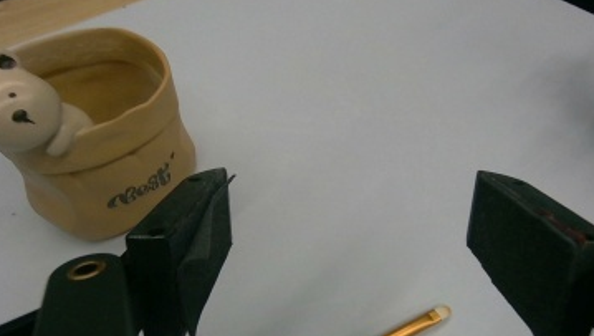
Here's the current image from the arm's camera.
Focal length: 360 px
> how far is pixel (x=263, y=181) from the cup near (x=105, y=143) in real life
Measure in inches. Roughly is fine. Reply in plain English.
Straight line: 4 inches.
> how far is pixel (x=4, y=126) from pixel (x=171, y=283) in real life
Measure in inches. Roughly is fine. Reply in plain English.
Straight line: 4 inches.
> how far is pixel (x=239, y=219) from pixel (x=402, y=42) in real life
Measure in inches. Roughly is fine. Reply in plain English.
Straight line: 9 inches.
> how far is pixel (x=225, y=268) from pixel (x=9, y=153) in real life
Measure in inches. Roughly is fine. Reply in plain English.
Straight line: 4 inches.
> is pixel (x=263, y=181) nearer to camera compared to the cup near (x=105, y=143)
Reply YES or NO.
NO
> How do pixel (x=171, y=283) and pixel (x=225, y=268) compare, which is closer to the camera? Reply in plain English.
pixel (x=171, y=283)
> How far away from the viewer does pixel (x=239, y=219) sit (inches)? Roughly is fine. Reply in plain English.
Roughly 8 inches from the viewpoint.
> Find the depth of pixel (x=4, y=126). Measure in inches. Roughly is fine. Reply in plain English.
5 inches.
